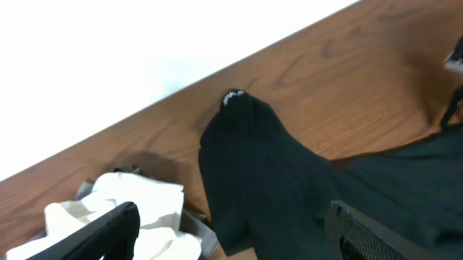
Estimate the straight-line distance from the gripper tips to the white garment at (163, 244). In m, please. No need to be exact.
0.25
Estimate the straight-line distance from the gripper tips to the black fabric at (273, 185). In m, please. No need to be exact.
0.34
Estimate the straight-line distance from the gripper tips to the small white logo at (230, 94). In m, please. No need to be exact.
0.42
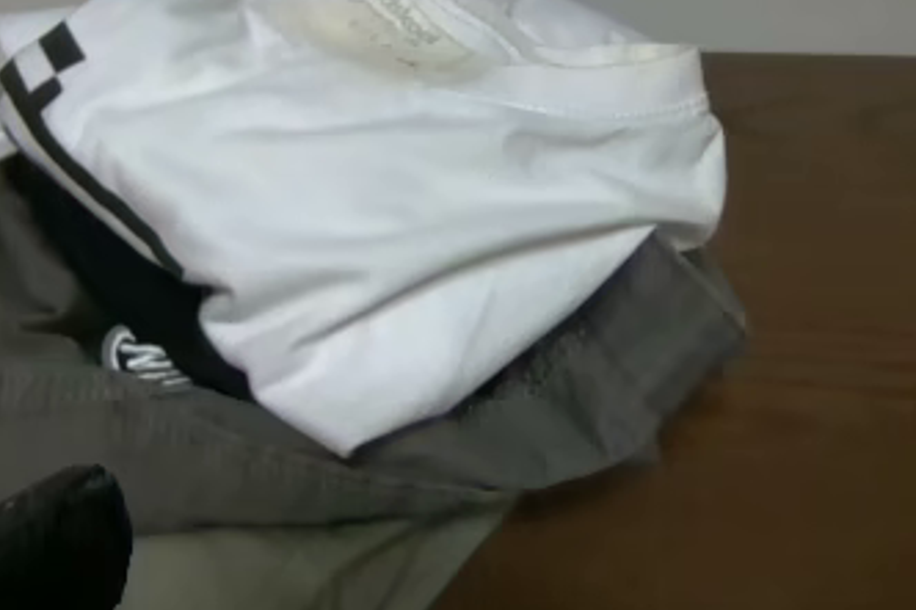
Estimate the straight-line distance from the gripper tips to the black fabric at (133, 288). In m, please. No need to be exact.
0.20
Estimate the straight-line distance from the gripper tips to the white garment at (365, 131). In m, please. No need to be exact.
0.18
